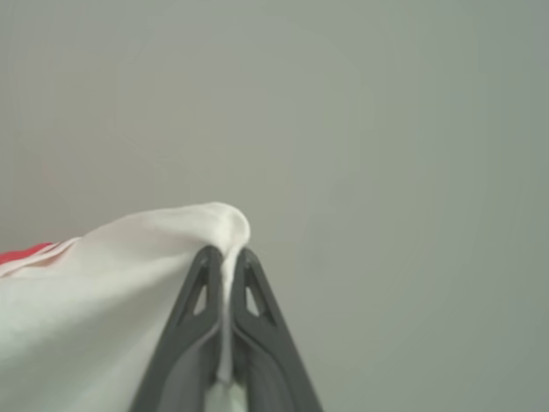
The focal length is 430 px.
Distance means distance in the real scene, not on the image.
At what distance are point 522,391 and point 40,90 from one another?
1.409 feet

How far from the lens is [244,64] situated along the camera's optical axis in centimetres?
29.8

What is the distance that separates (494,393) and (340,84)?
268 millimetres

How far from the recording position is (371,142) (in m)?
0.316

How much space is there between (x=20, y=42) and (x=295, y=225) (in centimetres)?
23.5

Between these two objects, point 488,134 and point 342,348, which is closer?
point 488,134

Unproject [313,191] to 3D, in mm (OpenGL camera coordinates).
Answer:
(27, 11, -321)

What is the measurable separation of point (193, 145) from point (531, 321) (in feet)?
0.920

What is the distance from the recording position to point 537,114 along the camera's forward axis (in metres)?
0.320

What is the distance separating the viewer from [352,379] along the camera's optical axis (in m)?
0.360

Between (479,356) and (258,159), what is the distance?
0.226 meters

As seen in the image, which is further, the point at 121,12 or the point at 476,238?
the point at 476,238

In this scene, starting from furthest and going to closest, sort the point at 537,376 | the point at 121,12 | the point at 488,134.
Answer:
the point at 537,376 > the point at 488,134 > the point at 121,12

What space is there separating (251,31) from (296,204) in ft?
0.405

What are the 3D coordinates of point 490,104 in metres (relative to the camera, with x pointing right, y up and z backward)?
(0.144, 0.068, -0.316)

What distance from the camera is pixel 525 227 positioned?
0.334 metres

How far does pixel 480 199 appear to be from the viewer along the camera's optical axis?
32.8 cm

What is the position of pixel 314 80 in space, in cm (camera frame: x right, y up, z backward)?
(2.6, 8.5, -30.4)

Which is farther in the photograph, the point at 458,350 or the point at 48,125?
the point at 458,350

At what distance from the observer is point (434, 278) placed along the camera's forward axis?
0.338 metres

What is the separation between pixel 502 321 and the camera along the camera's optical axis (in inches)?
13.54

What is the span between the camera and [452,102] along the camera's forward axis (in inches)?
12.37

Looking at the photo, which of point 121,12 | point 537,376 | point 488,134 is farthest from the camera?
point 537,376
